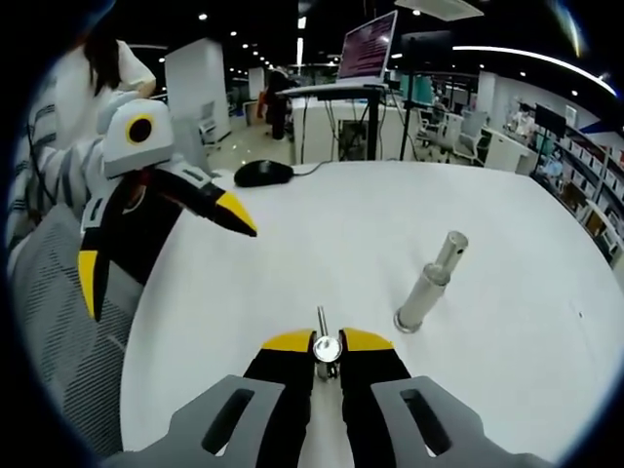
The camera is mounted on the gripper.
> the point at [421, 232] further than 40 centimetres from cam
no
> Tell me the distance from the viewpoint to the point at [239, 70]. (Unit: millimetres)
Close to 3655 millimetres.
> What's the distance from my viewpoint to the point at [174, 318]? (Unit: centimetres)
Somewhere near 15.2 centimetres.
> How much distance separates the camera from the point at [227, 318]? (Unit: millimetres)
Around 159 millimetres.
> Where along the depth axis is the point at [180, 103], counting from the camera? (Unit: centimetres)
Close to 215.3 centimetres.
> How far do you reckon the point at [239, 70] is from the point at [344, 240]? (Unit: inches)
231.9 inches or so.
